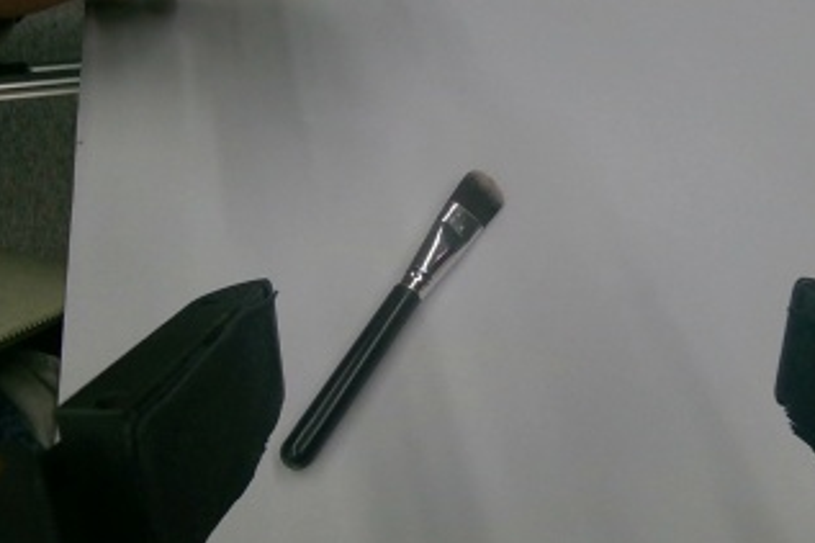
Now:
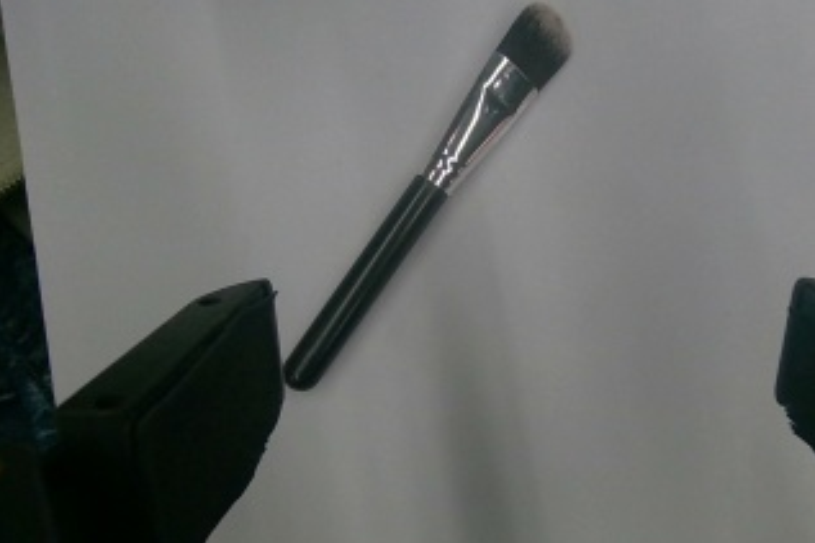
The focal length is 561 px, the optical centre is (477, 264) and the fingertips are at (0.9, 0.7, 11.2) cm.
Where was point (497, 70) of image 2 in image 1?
[451, 210]
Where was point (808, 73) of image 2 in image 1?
[675, 206]
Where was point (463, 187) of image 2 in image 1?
[432, 294]
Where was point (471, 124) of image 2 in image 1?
[434, 244]
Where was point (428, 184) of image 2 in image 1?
[403, 289]
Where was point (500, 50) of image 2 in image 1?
[451, 199]
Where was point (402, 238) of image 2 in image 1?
[385, 328]
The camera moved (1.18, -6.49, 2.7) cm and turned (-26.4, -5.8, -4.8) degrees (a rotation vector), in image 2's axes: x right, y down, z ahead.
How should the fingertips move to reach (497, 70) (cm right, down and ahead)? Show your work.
Same point in image 1: (451, 210)
Lens distortion: small
With the camera's turn undone = (451, 210) rotated by (26.4, 5.8, 4.8) degrees = (527, -85)
Parallax in y = -85 - 70 = -155 px
Pixels from centre = -85 - 264 = -349 px
Depth = (focal length * move down - pixels from centre * move ahead) / parallax = (561 * (-6.49) - (-349) * 2.7) / (-155) = (-3640.89 - (-942.3)) / (-155) = -2698.59 / (-155) = 17.4 cm
Right of the camera = (x - centre x) * depth / focal length = (497 - 477) * 17.4 / 561 = 0.6 cm
Down from the camera = (y - centre y) * depth / focal length = (70 - 264) * 17.4 / 561 = -6.0 cm
Offset = (right, down, depth) - fingertips = (0.6, -6.0, 17.4) - (0.9, 0.7, 11.2) = (-0.3, -6.7, 6.2) cm
Would the fingertips close on that exact spot? no
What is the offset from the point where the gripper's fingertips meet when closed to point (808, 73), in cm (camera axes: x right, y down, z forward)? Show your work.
Same point in image 1: (675, 206)
Lens distortion: small
With the camera's turn undone = (675, 206) rotated by (26.4, 5.8, 4.8) degrees = (801, -76)
Parallax in y = -76 - 73 = -149 px
Pixels from centre = -76 - 264 = -340 px
Depth = (focal length * move down - pixels from centre * move ahead) / parallax = (561 * (-6.49) - (-340) * 2.7) / (-149) = (-3640.89 - (-918)) / (-149) = -2722.89 / (-149) = 18.3 cm
Right of the camera = (x - centre x) * depth / focal length = (808 - 477) * 18.3 / 561 = 10.8 cm
Down from the camera = (y - centre y) * depth / focal length = (73 - 264) * 18.3 / 561 = -6.2 cm
Offset = (right, down, depth) - fingertips = (10.8, -6.2, 18.3) - (0.9, 0.7, 11.2) = (9.9, -6.9, 7.1) cm
Would the fingertips close on that exact spot? no
